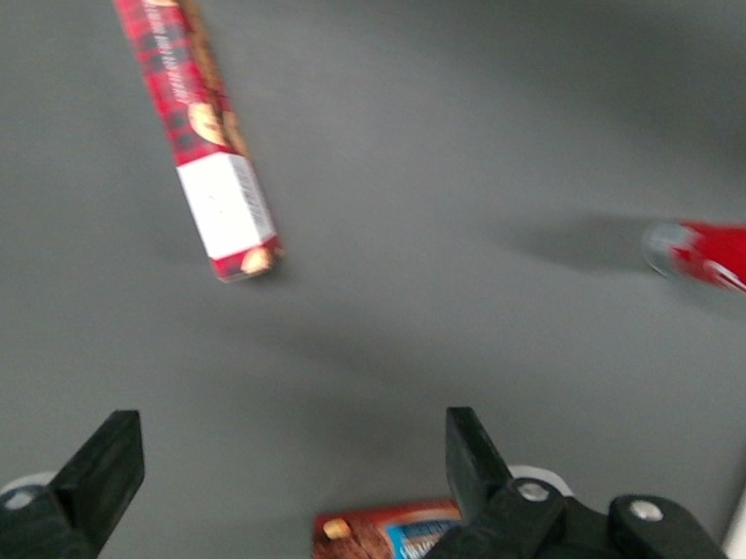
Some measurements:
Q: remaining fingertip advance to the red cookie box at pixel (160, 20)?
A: 0.266m
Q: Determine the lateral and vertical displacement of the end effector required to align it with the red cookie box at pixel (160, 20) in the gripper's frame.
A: 0.114m to the left / 0.180m up
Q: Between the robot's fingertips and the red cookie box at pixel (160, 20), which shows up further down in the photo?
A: the robot's fingertips
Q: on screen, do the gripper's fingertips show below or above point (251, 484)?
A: above
